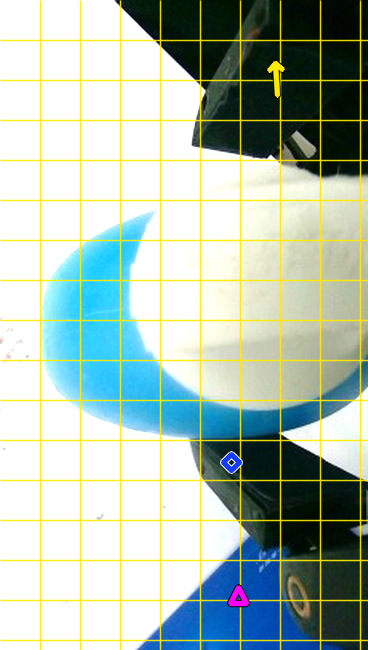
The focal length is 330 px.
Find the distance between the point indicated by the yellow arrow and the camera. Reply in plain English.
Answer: Relative to the camera, the point indicated by the yellow arrow sits at a depth of 65mm.
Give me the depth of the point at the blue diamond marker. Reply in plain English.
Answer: The z-distance from the camera to the point at the blue diamond marker is 78mm.
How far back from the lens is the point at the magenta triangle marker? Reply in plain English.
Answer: The distance between the lens and the point at the magenta triangle marker is 174mm.
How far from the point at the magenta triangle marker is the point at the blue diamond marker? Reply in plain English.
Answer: Straight-line distance, the point at the blue diamond marker to the point at the magenta triangle marker: 147mm.
